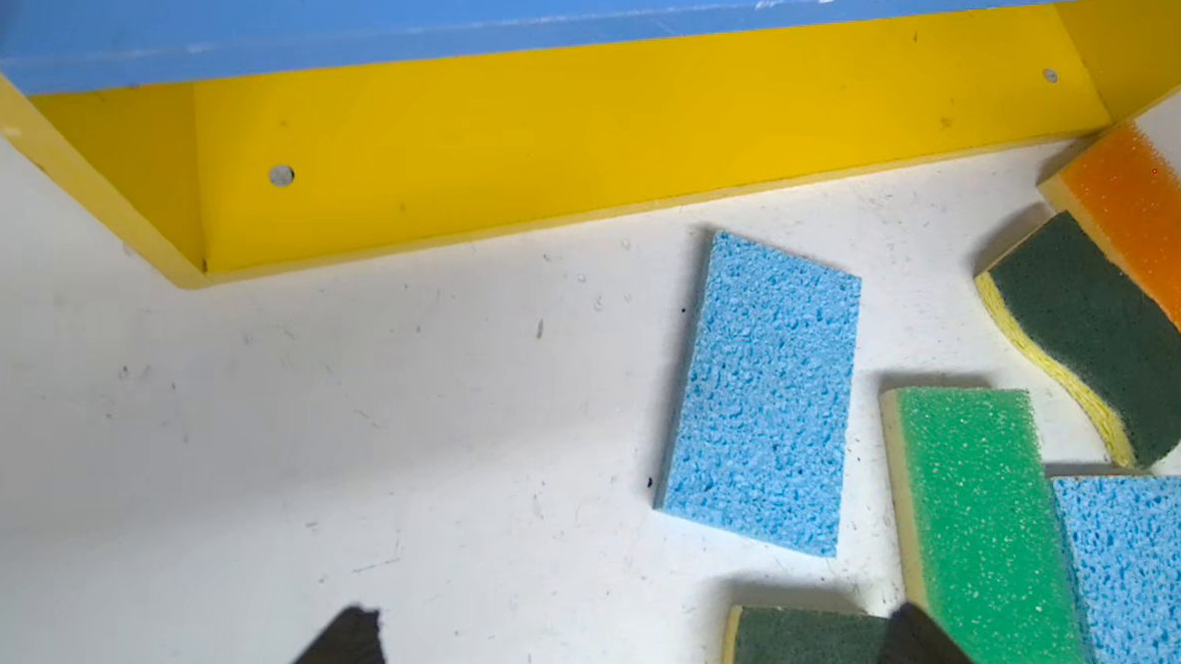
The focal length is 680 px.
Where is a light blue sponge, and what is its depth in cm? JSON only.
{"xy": [752, 479], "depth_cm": 28.1}
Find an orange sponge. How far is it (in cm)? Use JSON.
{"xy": [1119, 188], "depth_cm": 37.8}
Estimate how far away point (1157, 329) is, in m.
0.344
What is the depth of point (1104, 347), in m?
0.331
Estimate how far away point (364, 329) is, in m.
0.284
